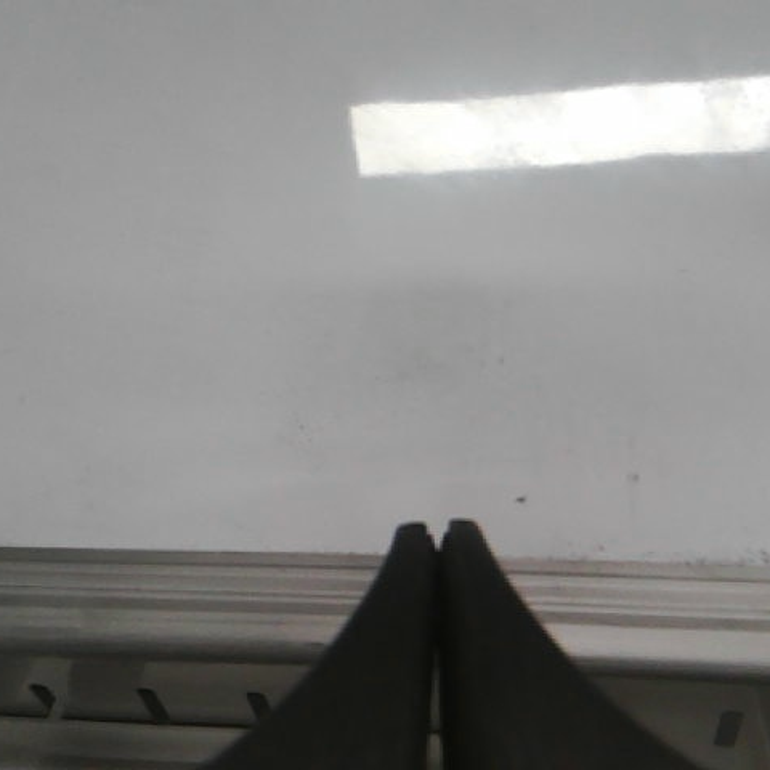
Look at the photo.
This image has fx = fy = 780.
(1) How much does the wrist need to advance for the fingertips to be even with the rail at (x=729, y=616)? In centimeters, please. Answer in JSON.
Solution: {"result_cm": 4.1}
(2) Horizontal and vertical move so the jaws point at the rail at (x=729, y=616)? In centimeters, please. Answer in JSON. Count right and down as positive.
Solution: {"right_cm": 6.1, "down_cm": 3.9}
